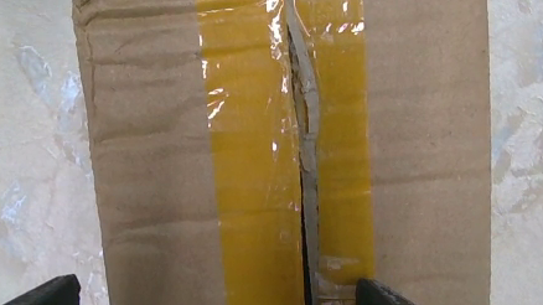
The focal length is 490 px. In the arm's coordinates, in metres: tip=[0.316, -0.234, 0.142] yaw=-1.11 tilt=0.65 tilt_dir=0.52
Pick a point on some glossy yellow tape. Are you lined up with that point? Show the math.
Glossy yellow tape: pixel (238, 0)
Going straight down, the gripper lands at: (215, 289)
Gap right in the image ~ 0.008 m
Gap up in the image ~ 0.081 m
Image right, in the arm's axes = (cos(yaw), sin(yaw)) = (cos(-1.11), sin(-1.11)) = (0.445, -0.896)
Image up, in the arm's axes = (-sin(yaw), cos(yaw)) = (0.896, 0.445)
Move = gap right * image right + gap up * image up = 0.008 * (0.445, -0.896) + 0.081 * (0.896, 0.445) = (0.076, 0.029) m
Goal = tip + move = (0.316, -0.234) + (0.076, 0.029) = (0.392, -0.205) m
Distance to move = sqrt(0.076**2 + 0.029**2) = 0.081 m
Lined up (within 0.02 m)? 0.081 >= 0.02, so no
